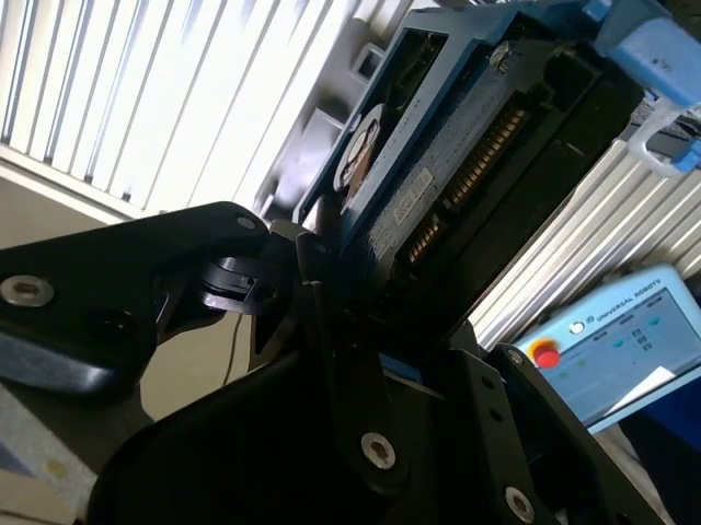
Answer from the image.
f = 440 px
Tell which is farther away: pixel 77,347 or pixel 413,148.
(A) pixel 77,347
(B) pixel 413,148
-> B
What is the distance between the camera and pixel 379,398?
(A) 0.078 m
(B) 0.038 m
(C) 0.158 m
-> A
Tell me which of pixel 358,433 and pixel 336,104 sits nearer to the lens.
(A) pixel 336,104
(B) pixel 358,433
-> B
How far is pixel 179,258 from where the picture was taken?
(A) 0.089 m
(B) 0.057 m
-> A
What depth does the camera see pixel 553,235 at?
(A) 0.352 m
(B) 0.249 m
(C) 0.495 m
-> C
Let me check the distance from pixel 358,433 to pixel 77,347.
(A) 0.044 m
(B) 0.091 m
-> A
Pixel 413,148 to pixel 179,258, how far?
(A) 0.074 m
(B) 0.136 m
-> A
